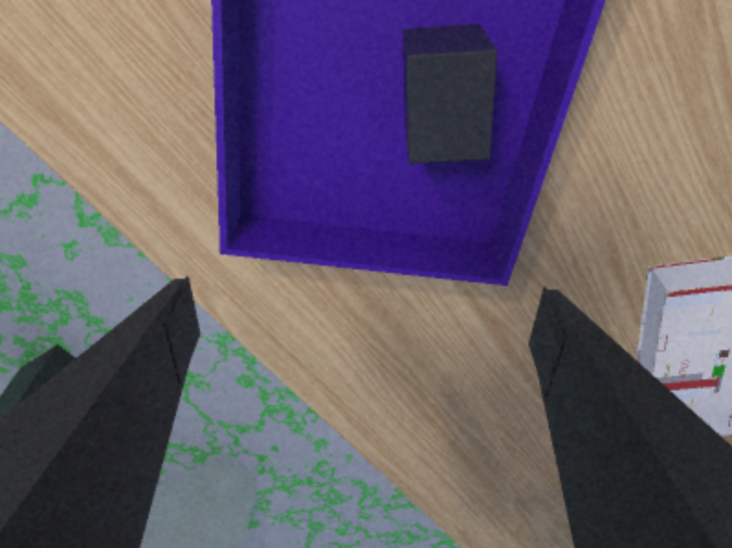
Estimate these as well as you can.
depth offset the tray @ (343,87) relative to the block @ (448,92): 4.7 centimeters
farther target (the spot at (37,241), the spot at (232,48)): The spot at (37,241)
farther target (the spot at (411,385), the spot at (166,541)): The spot at (166,541)
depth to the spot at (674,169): 30.0 centimeters
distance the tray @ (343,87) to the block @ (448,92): 6.8 centimeters
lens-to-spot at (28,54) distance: 26.8 centimeters
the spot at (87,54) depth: 26.8 centimeters
